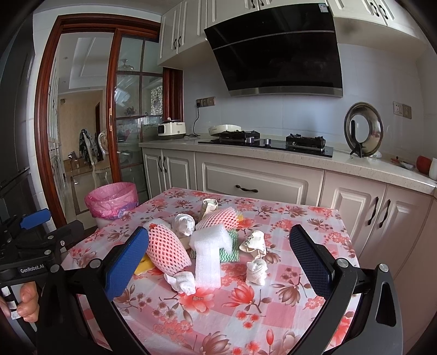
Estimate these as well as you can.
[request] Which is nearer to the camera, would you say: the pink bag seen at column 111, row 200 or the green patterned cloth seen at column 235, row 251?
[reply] The green patterned cloth
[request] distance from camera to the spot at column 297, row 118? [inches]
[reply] About 43.1in
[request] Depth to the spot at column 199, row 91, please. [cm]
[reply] About 158.2cm
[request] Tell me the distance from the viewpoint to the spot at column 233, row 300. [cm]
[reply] About 27.0cm
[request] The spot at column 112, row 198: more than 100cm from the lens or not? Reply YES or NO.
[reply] NO
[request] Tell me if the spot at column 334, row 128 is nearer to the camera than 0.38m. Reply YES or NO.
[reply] NO
